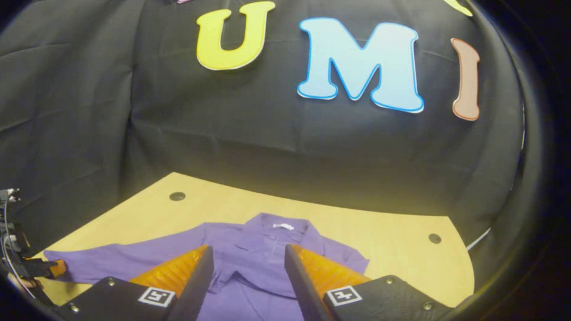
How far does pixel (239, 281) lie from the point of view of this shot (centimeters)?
29.4

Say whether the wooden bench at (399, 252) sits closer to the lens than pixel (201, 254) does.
no

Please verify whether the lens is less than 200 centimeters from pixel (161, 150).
yes

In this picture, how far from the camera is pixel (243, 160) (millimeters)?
629

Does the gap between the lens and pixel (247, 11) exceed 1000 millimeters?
no

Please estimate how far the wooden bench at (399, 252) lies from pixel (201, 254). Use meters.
0.479

